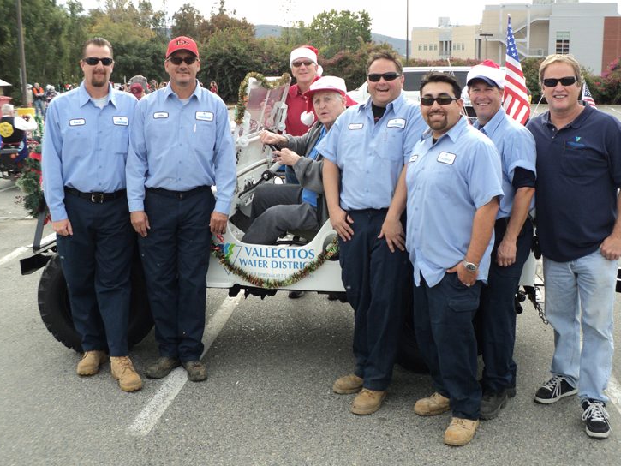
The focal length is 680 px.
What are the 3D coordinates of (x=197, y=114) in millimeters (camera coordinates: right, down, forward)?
(-729, -765, 4372)

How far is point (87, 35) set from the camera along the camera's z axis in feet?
189

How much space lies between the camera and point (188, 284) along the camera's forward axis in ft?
14.8

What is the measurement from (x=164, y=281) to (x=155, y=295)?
0.12 meters

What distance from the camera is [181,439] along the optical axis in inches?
147

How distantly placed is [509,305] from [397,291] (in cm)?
64

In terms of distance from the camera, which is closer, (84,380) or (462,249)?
(462,249)

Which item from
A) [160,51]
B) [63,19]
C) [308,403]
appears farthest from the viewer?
[160,51]

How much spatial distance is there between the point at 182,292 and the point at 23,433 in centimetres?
126

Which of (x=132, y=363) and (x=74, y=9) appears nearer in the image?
(x=132, y=363)

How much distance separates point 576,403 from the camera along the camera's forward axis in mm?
4021

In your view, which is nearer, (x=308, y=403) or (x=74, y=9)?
(x=308, y=403)

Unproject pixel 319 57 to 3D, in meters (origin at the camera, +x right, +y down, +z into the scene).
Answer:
(0.65, -12.00, 46.28)

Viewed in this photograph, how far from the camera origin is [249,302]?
615 cm

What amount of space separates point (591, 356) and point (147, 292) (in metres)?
2.82

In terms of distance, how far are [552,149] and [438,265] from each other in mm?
934

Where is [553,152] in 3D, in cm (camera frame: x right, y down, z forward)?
(134, -45, 370)

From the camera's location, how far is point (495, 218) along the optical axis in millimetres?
3433

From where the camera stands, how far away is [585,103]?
4245 millimetres

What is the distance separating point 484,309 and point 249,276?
5.34 ft

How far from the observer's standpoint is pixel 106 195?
14.3ft

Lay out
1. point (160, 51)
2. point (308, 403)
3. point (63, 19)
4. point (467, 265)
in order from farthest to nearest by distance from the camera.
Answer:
1. point (160, 51)
2. point (63, 19)
3. point (308, 403)
4. point (467, 265)

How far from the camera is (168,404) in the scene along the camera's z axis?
13.6ft
